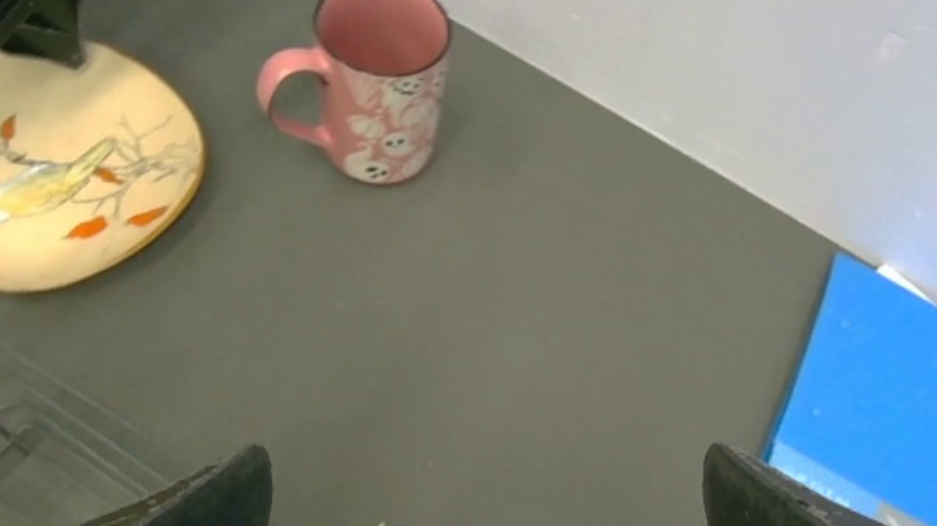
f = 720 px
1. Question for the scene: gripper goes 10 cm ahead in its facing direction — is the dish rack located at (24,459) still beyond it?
yes
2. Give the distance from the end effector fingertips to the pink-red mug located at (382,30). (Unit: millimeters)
404 mm
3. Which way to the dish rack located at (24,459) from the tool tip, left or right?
left
